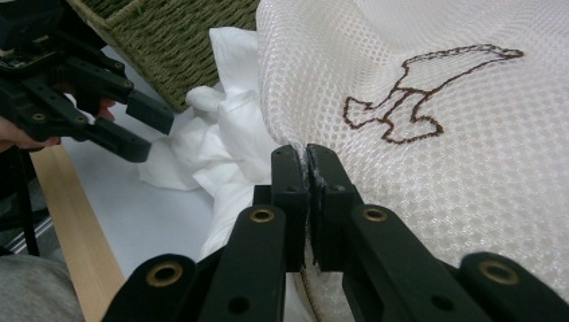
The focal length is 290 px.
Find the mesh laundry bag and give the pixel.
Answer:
(430, 134)

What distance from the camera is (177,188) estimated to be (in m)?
0.283

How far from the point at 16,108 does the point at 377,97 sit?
245 mm

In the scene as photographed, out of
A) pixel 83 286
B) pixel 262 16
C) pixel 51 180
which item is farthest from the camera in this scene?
pixel 51 180

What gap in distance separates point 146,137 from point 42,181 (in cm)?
16.3

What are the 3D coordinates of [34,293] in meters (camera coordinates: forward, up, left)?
(0.270, -0.123, 0.232)

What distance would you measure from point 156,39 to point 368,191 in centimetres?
23.9

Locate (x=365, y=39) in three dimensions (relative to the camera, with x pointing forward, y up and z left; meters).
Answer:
(0.226, 0.094, -0.064)

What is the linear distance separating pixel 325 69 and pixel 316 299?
0.466ft

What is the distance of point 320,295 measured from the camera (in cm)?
9.6

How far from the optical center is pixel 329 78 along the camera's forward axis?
0.191 metres

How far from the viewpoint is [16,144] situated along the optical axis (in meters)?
0.233

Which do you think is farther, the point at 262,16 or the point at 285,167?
the point at 262,16

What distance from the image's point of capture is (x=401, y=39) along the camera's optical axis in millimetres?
236

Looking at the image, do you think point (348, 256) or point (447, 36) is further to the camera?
point (447, 36)

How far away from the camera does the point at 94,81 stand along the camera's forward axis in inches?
9.08

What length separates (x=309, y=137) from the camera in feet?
0.552

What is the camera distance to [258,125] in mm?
197
